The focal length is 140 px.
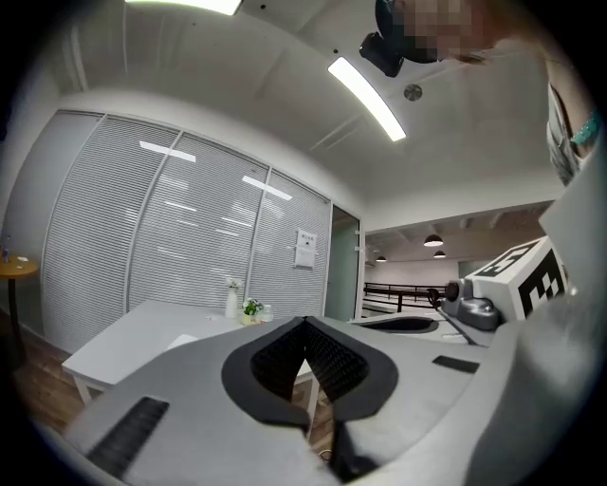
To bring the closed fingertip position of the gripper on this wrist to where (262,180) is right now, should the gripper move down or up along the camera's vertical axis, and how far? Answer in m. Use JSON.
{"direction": "up", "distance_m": 0.807}

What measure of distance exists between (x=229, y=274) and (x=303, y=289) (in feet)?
2.998

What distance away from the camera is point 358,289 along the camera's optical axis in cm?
248.7

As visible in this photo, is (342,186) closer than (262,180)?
No

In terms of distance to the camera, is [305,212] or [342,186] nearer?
[305,212]

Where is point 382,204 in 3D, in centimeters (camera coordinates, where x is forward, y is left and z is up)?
(259.7, -156.4, 77.5)

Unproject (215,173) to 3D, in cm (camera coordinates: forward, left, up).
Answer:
(126.9, 92.5, 73.4)

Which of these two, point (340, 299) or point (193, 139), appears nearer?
point (193, 139)

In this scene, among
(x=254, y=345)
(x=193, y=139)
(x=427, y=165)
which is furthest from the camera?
(x=427, y=165)

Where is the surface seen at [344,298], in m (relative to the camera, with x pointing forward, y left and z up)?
(2.623, -0.786, -1.075)

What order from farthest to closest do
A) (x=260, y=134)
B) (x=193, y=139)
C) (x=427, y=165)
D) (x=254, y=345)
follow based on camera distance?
(x=427, y=165) → (x=260, y=134) → (x=193, y=139) → (x=254, y=345)

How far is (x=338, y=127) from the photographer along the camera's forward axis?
1.708 metres

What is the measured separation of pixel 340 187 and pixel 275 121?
1.543 m

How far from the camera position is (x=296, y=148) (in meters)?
1.963

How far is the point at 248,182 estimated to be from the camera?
4.895ft

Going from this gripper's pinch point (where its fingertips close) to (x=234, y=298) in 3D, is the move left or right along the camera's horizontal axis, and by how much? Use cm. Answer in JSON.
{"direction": "left", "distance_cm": 54.3}

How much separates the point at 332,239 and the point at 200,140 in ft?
9.410

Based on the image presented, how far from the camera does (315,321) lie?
99 millimetres

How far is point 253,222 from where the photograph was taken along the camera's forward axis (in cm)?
149.6

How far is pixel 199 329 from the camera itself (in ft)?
2.100

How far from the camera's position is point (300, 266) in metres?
1.804

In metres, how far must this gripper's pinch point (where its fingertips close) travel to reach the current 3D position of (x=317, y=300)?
1.958

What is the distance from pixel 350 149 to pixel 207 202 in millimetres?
2700

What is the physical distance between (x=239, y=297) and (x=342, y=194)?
7.642 feet

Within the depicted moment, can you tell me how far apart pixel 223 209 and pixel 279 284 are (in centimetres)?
101.1

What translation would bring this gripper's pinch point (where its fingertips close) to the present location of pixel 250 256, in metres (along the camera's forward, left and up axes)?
(1.304, 0.557, -0.085)

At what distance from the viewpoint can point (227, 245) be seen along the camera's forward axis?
130.1 centimetres
